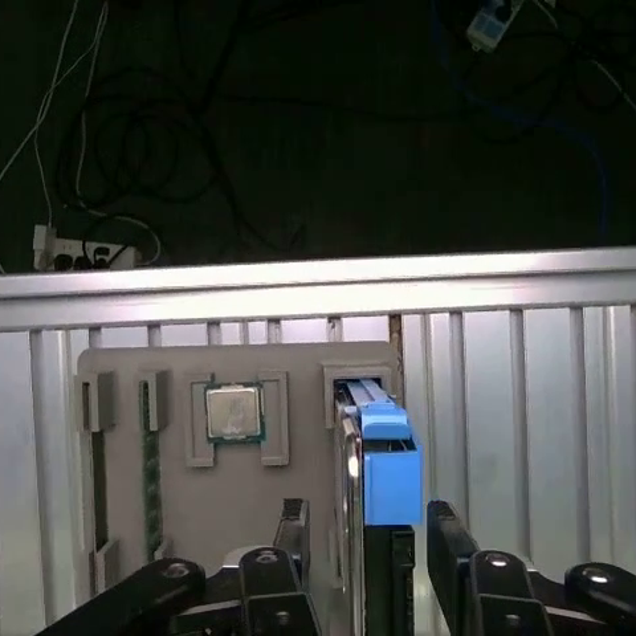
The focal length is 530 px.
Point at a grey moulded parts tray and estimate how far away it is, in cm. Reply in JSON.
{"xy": [206, 436], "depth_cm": 32.9}
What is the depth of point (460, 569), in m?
0.12
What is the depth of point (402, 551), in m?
0.19
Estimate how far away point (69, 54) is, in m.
1.18
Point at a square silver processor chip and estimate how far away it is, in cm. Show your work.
Location: (235, 420)
Edges: (234, 384), (234, 440)
Apparent size = 440 - 384 = 56 px
Physical size ≈ 3.5 cm
Distance = focal length × physical size / apparent size = 530 × 3.5 / 56 = 33.1 cm
